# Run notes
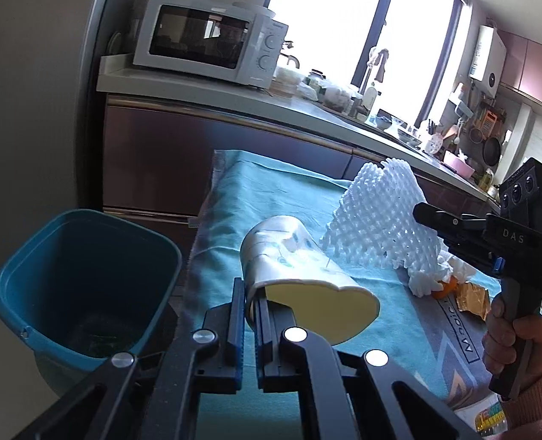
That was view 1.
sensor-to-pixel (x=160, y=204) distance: 69.2 cm.
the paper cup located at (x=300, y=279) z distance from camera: 11.1 cm.
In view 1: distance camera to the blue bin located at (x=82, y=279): 31.0 cm.
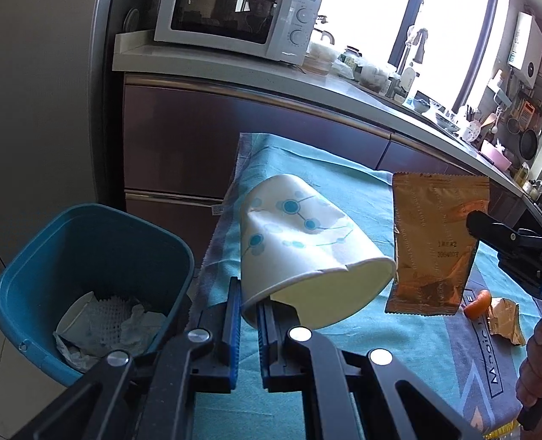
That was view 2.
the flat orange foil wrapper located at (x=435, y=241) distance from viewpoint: 16.7 cm.
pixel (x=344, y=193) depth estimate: 35.9 cm.
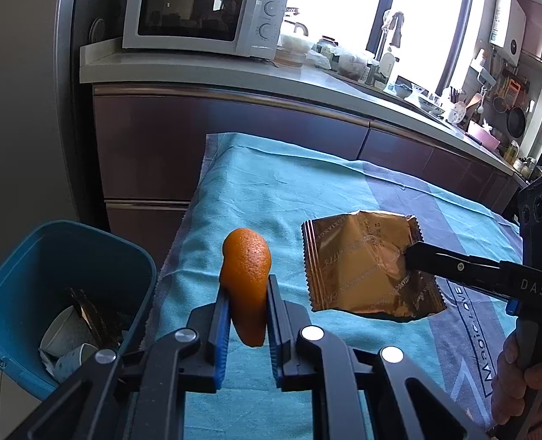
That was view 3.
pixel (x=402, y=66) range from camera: 125.8 cm.
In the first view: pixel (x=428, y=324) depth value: 25.8 cm.
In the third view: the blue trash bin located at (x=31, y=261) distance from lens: 22.1 cm.
